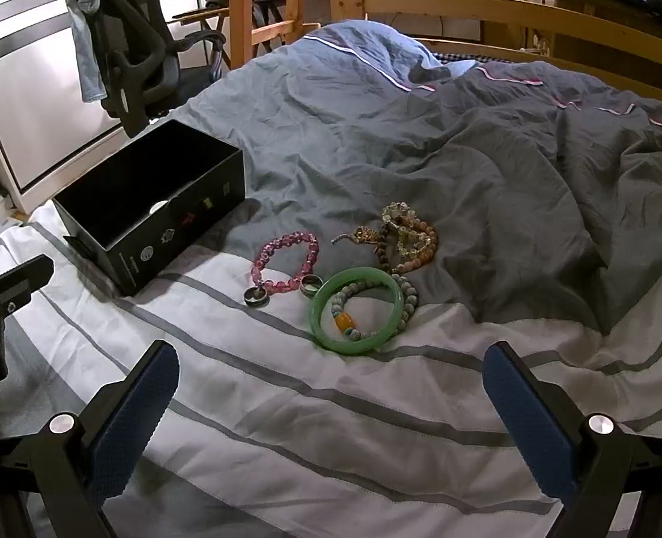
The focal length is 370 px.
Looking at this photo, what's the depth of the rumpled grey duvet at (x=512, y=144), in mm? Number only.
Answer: 368
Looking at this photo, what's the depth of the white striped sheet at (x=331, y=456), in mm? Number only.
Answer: 203
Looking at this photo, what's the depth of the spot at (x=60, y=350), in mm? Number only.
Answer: 228
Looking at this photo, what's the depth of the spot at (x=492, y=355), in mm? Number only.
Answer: 101
